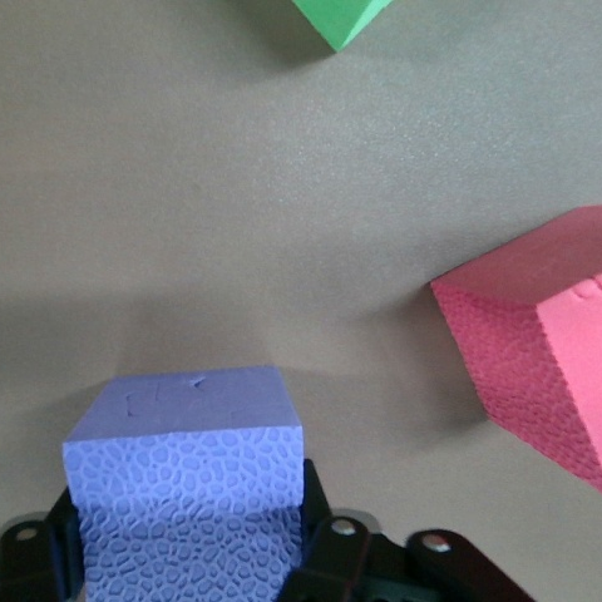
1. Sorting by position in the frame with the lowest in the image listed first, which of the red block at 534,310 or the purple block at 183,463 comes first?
the purple block
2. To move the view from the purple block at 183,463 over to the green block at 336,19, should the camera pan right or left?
right
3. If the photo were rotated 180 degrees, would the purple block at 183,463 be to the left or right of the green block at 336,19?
right
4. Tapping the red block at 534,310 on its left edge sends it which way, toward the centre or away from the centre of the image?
away from the centre
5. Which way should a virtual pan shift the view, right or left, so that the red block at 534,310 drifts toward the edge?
left
